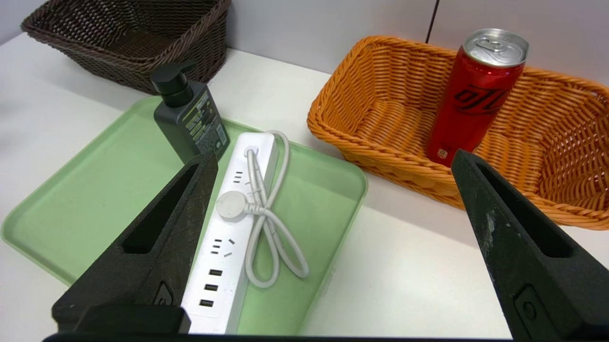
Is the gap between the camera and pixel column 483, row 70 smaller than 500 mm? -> Yes.
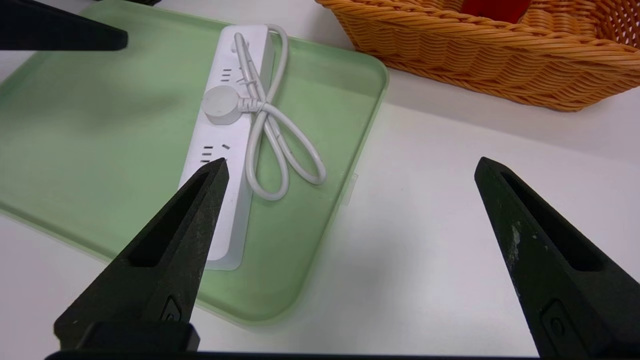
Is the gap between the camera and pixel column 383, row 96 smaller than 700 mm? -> Yes.
